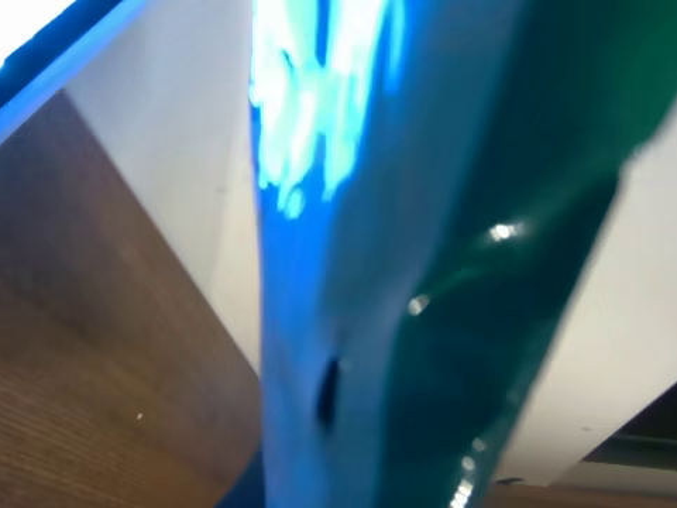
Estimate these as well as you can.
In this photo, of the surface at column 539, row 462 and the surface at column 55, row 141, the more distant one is the surface at column 539, row 462.
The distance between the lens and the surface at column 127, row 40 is 18.3 centimetres.
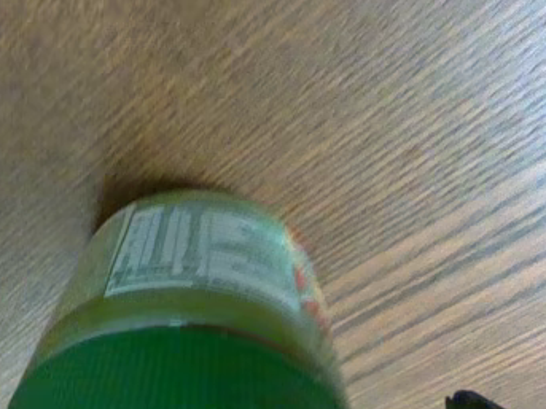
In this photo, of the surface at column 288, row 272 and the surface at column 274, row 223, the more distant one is the surface at column 274, row 223.
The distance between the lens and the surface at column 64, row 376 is 7.7 centimetres.
